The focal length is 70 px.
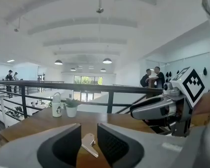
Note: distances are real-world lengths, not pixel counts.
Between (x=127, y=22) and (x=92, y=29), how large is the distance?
1516 millimetres

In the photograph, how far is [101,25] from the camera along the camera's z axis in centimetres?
280.1

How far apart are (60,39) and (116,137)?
467.0 cm

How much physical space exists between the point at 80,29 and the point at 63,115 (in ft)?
12.168

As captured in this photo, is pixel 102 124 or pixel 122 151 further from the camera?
pixel 102 124

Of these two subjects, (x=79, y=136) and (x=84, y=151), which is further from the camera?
(x=84, y=151)

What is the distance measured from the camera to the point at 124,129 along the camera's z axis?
0.075 metres

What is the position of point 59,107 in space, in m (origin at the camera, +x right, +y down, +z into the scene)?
(-0.369, 0.194, 0.532)

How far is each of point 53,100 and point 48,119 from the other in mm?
156

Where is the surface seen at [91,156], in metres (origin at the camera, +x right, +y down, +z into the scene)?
(-0.042, 0.305, 0.237)

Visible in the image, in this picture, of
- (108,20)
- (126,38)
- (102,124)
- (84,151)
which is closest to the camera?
(102,124)

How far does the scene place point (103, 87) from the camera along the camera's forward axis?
86.4 centimetres

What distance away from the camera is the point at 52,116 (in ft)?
1.623

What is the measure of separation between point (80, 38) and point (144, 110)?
14.209 feet

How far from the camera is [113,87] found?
88.3cm

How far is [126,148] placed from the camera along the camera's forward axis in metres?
0.052

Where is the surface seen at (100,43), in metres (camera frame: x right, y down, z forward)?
(-0.212, -2.205, 3.902)

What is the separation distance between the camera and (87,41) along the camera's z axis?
11.923 ft

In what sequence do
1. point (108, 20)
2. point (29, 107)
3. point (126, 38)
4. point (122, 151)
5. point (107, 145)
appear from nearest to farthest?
1. point (122, 151)
2. point (107, 145)
3. point (29, 107)
4. point (108, 20)
5. point (126, 38)

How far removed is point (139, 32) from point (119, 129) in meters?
4.258

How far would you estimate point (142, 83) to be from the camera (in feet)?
8.665

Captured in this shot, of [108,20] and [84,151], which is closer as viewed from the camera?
[84,151]

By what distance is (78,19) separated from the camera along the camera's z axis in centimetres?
237.1
